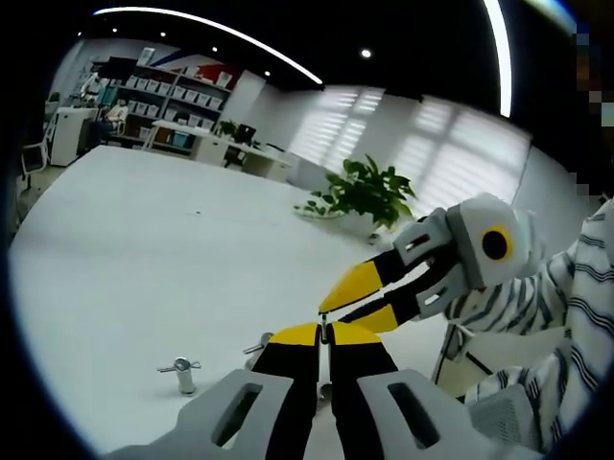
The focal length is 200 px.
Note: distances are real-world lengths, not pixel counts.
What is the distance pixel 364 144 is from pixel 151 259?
3177 mm

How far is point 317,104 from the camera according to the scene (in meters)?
3.73

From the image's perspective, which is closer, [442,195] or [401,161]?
[442,195]

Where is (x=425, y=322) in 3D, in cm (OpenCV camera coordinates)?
(28.6, 24.0, 46.5)

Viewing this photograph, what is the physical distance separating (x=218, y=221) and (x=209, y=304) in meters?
0.27

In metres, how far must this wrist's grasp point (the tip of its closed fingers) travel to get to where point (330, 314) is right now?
0.25

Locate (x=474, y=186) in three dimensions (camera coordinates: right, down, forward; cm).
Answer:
(180.4, -56.8, 184.1)

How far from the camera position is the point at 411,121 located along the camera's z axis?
2.39m

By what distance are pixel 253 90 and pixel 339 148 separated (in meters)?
3.16

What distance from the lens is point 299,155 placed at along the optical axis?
387.2cm

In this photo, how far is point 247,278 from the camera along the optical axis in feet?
1.09

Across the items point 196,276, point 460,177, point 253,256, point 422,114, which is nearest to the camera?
point 196,276

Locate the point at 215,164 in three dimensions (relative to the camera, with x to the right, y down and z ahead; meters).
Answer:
(-1.446, -0.968, 2.409)

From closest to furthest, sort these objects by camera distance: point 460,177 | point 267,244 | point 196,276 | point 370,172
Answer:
point 196,276 → point 267,244 → point 370,172 → point 460,177

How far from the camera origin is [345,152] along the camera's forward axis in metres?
3.13

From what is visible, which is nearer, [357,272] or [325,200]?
[357,272]

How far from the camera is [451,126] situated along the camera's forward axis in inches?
78.65

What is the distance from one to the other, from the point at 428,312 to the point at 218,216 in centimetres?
49.8

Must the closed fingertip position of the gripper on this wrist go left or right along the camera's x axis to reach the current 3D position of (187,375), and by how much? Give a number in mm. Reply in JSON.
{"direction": "left", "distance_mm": 107}

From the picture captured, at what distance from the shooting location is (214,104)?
11.781 ft

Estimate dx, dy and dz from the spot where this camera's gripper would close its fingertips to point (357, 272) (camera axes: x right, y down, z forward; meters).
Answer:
(0.022, -0.033, 0.021)

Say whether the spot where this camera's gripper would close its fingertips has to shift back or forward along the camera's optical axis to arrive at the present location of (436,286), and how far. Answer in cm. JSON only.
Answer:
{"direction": "forward", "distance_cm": 2.7}

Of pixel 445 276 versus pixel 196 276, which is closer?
pixel 445 276

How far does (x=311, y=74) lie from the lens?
10.283 feet

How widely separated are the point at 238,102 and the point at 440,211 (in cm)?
550.6

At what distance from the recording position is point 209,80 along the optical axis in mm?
3132

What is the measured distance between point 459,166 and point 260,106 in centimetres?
497.4
